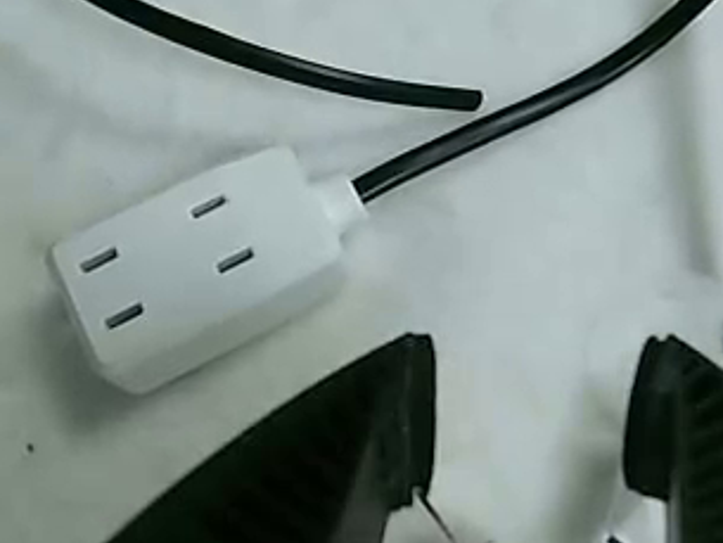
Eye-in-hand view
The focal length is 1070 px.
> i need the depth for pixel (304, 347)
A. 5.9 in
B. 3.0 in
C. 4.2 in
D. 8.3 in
D.
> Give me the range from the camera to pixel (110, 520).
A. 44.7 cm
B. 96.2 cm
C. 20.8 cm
C.
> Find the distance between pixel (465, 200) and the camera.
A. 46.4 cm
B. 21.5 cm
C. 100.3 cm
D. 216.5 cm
B.
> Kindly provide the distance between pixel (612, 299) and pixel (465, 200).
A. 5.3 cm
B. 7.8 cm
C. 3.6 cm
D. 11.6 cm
C.
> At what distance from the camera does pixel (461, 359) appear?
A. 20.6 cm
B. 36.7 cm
A.
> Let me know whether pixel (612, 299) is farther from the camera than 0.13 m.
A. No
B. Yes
B.
